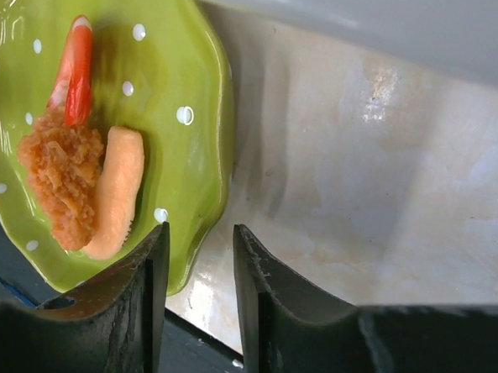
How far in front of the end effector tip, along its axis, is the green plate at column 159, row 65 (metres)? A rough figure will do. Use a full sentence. Measured along the approach axis, the fingertips are short of the green plate at column 159, row 65 by 0.06 metres.
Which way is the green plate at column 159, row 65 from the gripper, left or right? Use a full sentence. Relative to the end effector, the green plate at column 159, row 65 falls on the left.
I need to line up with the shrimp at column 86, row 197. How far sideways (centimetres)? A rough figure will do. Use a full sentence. Taken left-right from the claw, the shrimp at column 86, row 197 is located 6 centimetres left.
